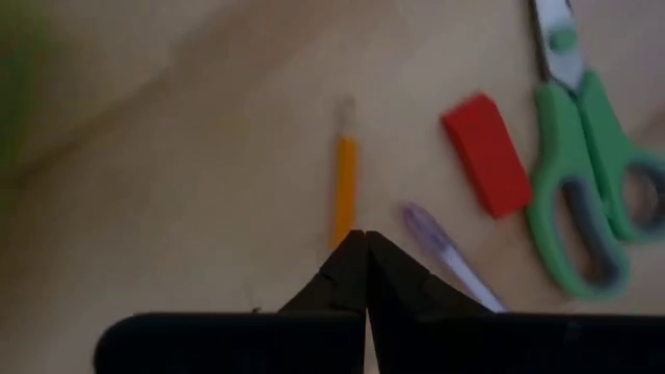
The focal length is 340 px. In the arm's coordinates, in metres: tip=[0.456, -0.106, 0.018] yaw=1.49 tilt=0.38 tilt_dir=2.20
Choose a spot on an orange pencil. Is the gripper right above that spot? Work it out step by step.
Orange pencil: at (345, 188)
Spot straight below the gripper: (347, 236)
Gap right in the image ≈ -0.001 m
Gap up in the image ≈ 0.018 m
Image right, in the arm's axes = (cos(yaw), sin(yaw)) = (cos(1.49), sin(1.49)) = (0.081, 0.997)
Image up, in the arm's axes = (-sin(yaw), cos(yaw)) = (-0.997, 0.081)
Move = gap right × image right + gap up × image up = -0.001 × (0.081, 0.997) + 0.018 × (-0.997, 0.081) = (-0.018, 0.000) m
Target = tip + move = (0.456, -0.106) + (-0.018, 0.000) = (0.438, -0.106) m
Distance to move = √((-0.018)² + 0.000²) = 0.018 m
Lined up (within 0.02 m)? 0.018 < 0.02, so yes
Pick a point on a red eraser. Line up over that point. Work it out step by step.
Red eraser: at (486, 154)
Spot straight below the gripper: (347, 236)
Gap right in the image ≈ 0.057 m
Gap up in the image ≈ 0.031 m
Image right, in the arm's axes = (cos(yaw), sin(yaw)) = (cos(1.49), sin(1.49)) = (0.081, 0.997)
Image up, in the arm's axes = (-sin(yaw), cos(yaw)) = (-0.997, 0.081)
Move = gap right × image right + gap up × image up = 0.057 × (0.081, 0.997) + 0.031 × (-0.997, 0.081) = (-0.026, 0.059) m
Target = tip + move = (0.456, -0.106) + (-0.026, 0.059) = (0.430, -0.047) m
Distance to move = √((-0.026)² + 0.059²) = 0.064 m
Lined up before the move (within 0.02 m)? 0.064 ≥ 0.02, so no
